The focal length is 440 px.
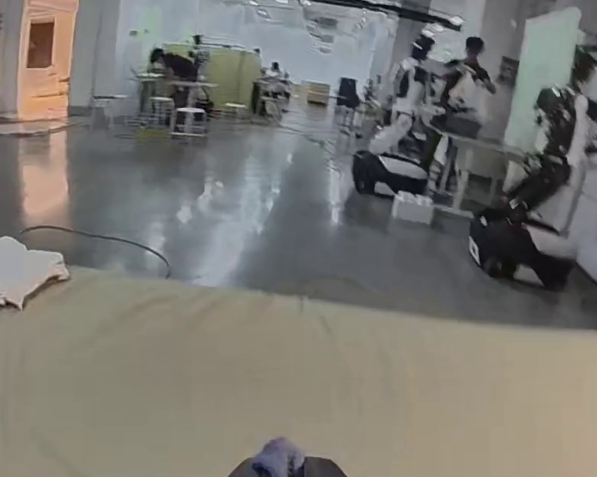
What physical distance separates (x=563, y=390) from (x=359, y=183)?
3.336 metres

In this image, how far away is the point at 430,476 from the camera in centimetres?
49.8

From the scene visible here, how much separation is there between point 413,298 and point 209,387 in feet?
5.429

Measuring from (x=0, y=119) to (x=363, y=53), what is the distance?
232.27 inches

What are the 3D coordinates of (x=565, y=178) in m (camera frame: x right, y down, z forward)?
(1.648, -0.402, 2.360)

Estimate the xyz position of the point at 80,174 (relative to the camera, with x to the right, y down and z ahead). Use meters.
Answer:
(-1.880, -0.589, 3.446)

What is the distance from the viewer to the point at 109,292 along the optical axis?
83.0 centimetres

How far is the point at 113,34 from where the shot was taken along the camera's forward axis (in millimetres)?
5781

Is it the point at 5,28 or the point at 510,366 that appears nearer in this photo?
the point at 510,366

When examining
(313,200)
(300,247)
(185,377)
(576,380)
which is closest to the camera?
(185,377)

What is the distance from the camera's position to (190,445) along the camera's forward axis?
0.498 m

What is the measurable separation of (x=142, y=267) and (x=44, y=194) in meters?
1.526

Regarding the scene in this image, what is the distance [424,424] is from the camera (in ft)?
1.967

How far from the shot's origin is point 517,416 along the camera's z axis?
63.2 centimetres

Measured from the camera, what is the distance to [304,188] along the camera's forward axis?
3882mm

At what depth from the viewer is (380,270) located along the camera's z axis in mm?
2383

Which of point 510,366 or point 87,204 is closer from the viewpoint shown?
point 510,366

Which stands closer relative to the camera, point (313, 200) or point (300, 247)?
point (300, 247)

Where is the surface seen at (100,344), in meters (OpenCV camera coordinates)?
(-0.333, 0.173, 0.666)

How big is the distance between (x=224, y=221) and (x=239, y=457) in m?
2.365

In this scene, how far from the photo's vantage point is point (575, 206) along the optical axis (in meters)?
3.137

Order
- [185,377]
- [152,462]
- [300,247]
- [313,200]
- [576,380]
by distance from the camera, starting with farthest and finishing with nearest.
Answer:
[313,200], [300,247], [576,380], [185,377], [152,462]

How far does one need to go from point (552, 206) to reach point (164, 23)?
612.4 centimetres
